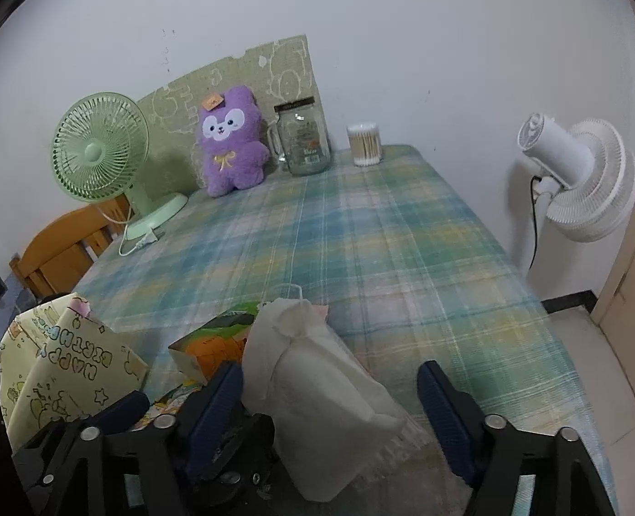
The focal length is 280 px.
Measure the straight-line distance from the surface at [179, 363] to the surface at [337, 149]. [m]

Around 0.530 m

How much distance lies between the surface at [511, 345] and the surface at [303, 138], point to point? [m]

Around 0.435 m

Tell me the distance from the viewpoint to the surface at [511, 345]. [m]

Around 0.149 m

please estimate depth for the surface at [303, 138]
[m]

Around 0.458 m

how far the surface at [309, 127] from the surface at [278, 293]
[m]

Around 0.329 m

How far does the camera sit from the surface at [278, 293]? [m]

Around 0.249 m

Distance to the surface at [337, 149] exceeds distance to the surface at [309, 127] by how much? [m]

Around 0.124 m

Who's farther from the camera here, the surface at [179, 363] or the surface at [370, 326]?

The surface at [370, 326]

